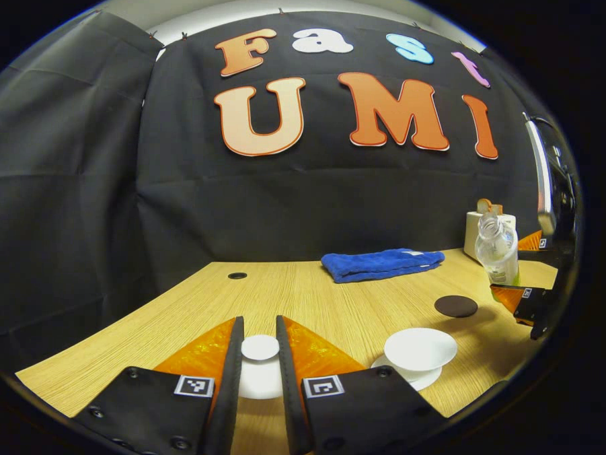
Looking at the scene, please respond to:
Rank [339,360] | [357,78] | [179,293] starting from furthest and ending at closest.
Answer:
[357,78] > [179,293] > [339,360]

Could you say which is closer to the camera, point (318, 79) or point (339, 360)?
point (339, 360)

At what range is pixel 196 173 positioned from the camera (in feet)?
2.255

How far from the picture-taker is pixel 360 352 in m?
0.262

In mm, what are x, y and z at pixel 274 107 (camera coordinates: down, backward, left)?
(-474, -639, 75)

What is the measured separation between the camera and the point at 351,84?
59.2cm

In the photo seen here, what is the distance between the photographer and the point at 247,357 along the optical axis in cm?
9.1

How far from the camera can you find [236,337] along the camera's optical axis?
10.5 cm

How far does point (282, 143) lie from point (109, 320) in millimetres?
846

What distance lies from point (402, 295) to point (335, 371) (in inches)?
17.27

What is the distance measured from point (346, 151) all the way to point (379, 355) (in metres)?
0.632

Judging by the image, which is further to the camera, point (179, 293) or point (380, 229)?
point (380, 229)

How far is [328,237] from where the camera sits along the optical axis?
72.9 cm

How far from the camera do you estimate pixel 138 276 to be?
555mm

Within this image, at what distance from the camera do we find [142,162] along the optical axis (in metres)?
0.579

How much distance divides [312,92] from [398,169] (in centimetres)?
41.4

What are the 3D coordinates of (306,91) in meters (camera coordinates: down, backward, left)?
(-0.532, -0.615, -0.041)

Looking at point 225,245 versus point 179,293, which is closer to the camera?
point 179,293

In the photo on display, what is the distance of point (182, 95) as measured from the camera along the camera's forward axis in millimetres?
607

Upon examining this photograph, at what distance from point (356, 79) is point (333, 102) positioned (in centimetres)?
15.9

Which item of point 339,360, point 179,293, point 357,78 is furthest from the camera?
point 357,78

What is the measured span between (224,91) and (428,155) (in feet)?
2.583

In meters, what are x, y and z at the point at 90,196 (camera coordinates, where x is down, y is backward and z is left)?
(-0.098, -0.357, 0.556)
